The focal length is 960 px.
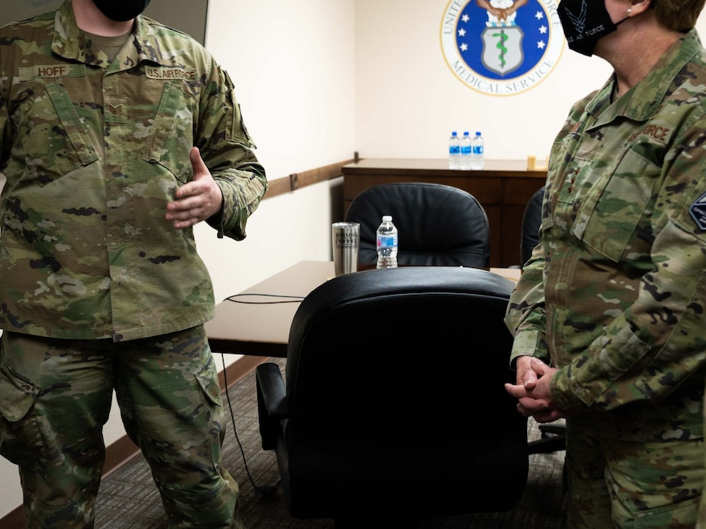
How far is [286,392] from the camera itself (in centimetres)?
215

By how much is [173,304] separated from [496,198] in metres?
3.49

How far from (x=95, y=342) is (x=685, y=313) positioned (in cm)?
114

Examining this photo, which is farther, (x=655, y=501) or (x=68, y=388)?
(x=68, y=388)

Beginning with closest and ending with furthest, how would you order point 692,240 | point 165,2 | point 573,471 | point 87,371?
point 692,240 < point 573,471 < point 87,371 < point 165,2

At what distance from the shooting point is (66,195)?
6.15ft

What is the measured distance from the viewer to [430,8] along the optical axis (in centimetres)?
585

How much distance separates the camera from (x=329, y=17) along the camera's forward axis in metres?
5.55

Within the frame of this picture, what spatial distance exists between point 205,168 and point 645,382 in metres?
0.99

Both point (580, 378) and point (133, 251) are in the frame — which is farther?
point (133, 251)

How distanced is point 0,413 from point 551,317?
108 centimetres

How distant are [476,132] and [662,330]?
4.64 meters

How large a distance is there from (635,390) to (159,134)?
1079mm

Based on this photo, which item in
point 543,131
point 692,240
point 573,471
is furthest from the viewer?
point 543,131

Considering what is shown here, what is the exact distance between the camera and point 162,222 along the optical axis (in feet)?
6.37

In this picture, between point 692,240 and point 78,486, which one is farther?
point 78,486

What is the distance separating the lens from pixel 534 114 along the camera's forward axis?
579 cm

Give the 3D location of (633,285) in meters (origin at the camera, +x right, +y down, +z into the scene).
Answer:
(0.43, 0.03, 1.47)

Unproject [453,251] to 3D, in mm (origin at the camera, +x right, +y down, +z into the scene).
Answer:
(369, -49, 3530)

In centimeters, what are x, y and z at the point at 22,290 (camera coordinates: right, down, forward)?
(-65, 5, 187)

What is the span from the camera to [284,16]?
4.85m

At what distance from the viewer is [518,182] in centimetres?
516

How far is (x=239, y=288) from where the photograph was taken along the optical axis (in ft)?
14.5
